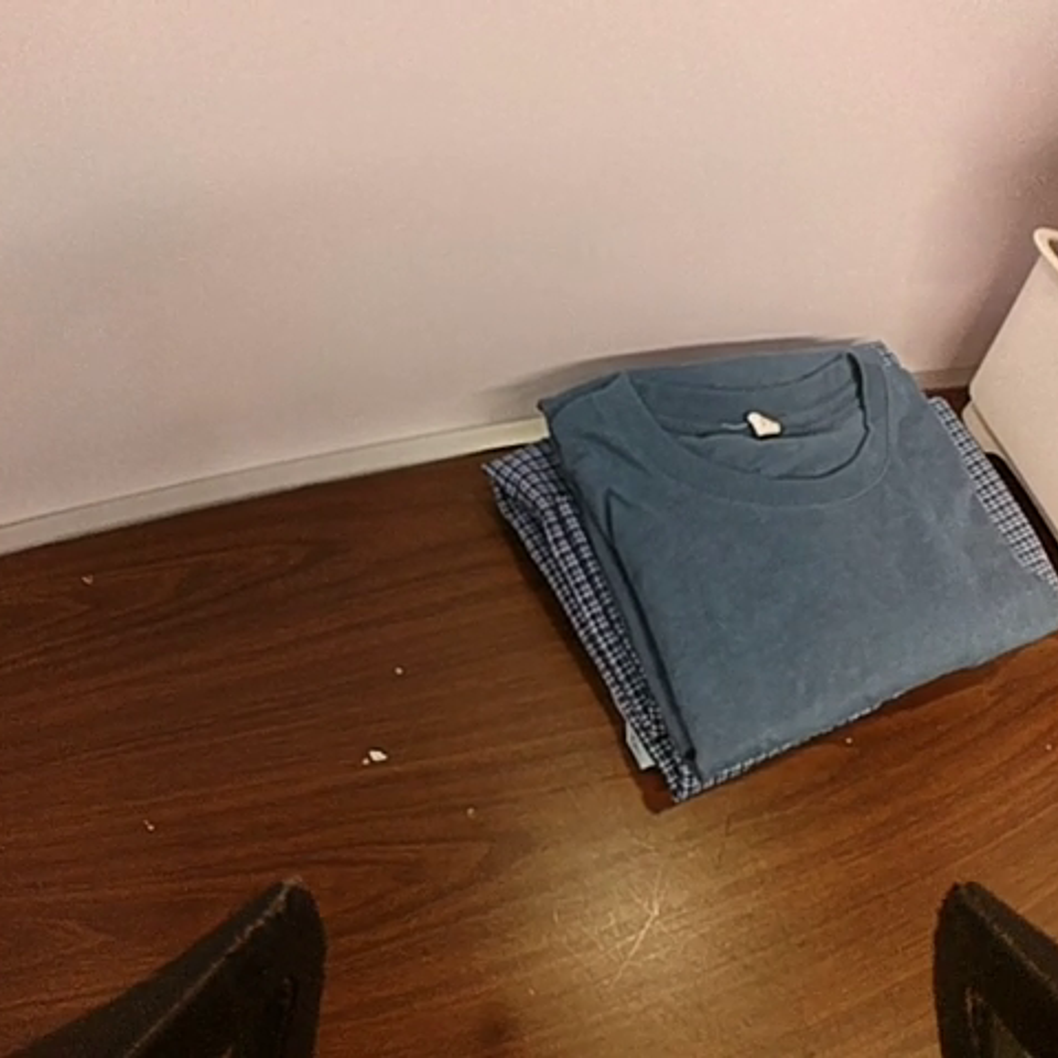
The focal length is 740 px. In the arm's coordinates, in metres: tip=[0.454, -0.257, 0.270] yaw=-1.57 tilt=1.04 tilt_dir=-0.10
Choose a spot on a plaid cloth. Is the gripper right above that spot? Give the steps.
Plaid cloth: at (536, 501)
Spot straight below the gripper: (530, 981)
Error right in the picture: about -0.014 m
Error up in the picture: about 0.238 m
Picture right, in the arm's axes = (cos(yaw), sin(yaw)) = (cos(-1.57), sin(-1.57)) = (0.001, -1.000)
Picture up, in the arm's axes = (-sin(yaw), cos(yaw)) = (1.000, 0.001)
Move = error right * picture right + error up * picture up = -0.014 * (0.001, -1.000) + 0.238 * (1.000, 0.001) = (0.238, 0.014) m
Goal = tip + move = (0.454, -0.257) + (0.238, 0.014) = (0.692, -0.243) m
Length of the move = sqrt(0.238^2 + 0.014^2) = 0.238 m
Lined up (within 0.02 m)? 0.238 >= 0.02, so no
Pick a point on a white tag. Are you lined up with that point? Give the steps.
White tag: at (765, 428)
Spot straight below the gripper: (530, 981)
Error right in the picture: about 0.113 m
Error up in the picture: about 0.290 m
Picture right, in the arm's axes = (cos(yaw), sin(yaw)) = (cos(-1.57), sin(-1.57)) = (0.001, -1.000)
Picture up, in the arm's axes = (-sin(yaw), cos(yaw)) = (1.000, 0.001)
Move = error right * picture right + error up * picture up = 0.113 * (0.001, -1.000) + 0.290 * (1.000, 0.001) = (0.290, -0.113) m
Goal = tip + move = (0.454, -0.257) + (0.290, -0.113) = (0.744, -0.370) m
Length of the move = sqrt(0.290^2 + (-0.113)^2) = 0.311 m
Lined up (within 0.02 m)? 0.311 >= 0.02, so no
